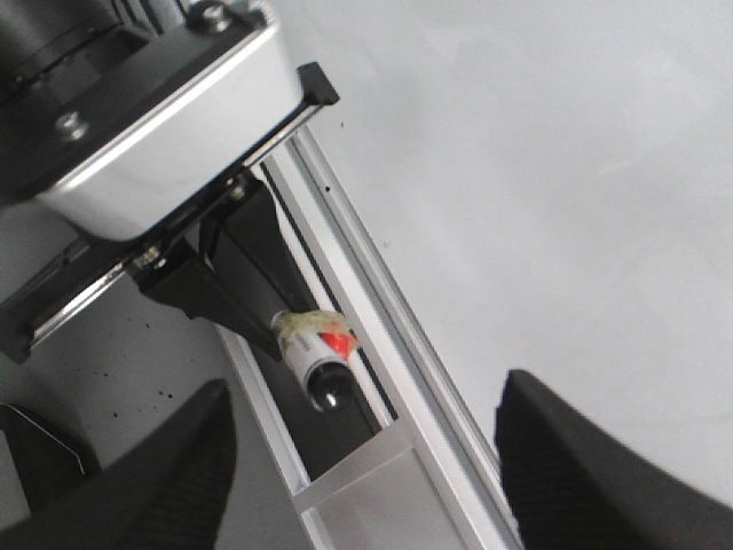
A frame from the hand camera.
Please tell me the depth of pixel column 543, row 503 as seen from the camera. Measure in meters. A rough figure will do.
about 0.09 meters

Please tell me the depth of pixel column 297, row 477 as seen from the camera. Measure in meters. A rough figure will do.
about 0.61 meters

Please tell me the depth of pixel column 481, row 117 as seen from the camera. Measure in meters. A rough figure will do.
about 0.23 meters

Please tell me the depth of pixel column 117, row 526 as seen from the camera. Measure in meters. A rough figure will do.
about 0.07 meters

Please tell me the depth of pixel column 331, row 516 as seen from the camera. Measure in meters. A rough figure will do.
about 0.54 meters

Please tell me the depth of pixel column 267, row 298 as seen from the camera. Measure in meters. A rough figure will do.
about 0.24 meters

